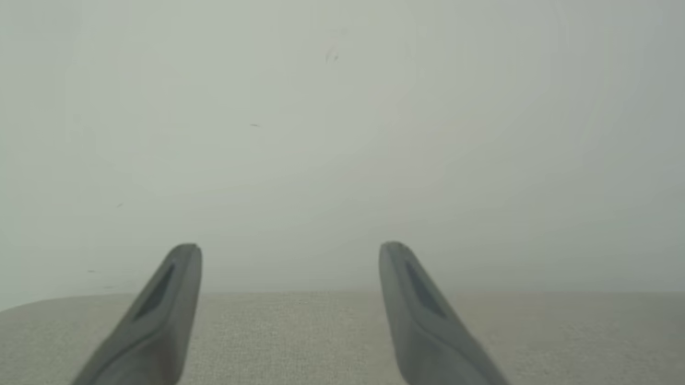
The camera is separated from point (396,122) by 645 mm.
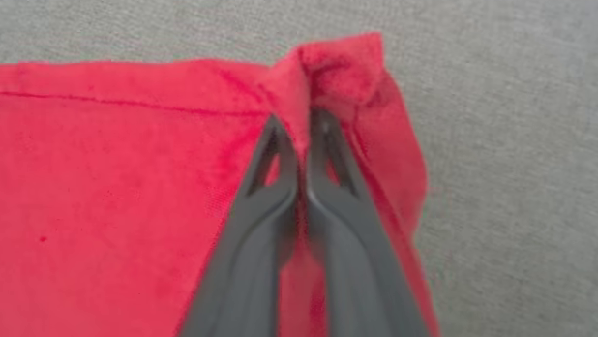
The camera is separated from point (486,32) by 242 mm.
